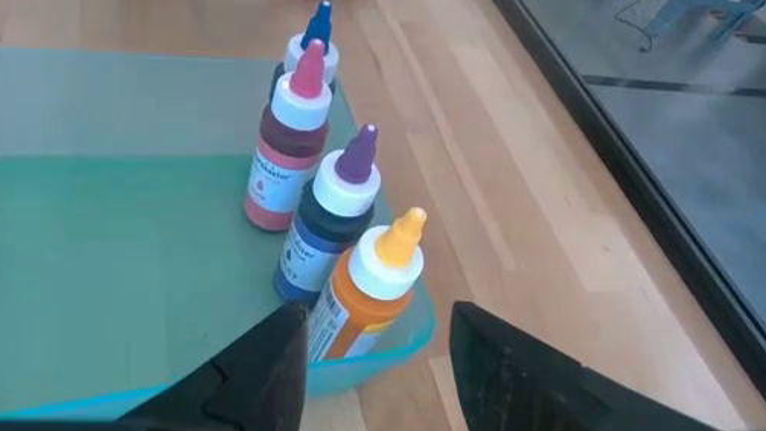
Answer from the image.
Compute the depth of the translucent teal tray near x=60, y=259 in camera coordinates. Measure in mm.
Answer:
About 257 millimeters
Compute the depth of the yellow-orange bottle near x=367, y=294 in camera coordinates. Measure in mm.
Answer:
About 198 millimeters
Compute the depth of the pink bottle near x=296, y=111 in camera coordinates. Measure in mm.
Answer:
About 234 millimeters
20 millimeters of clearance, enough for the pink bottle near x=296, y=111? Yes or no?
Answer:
No
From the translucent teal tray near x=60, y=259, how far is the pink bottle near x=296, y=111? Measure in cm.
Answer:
About 14.5 centimeters
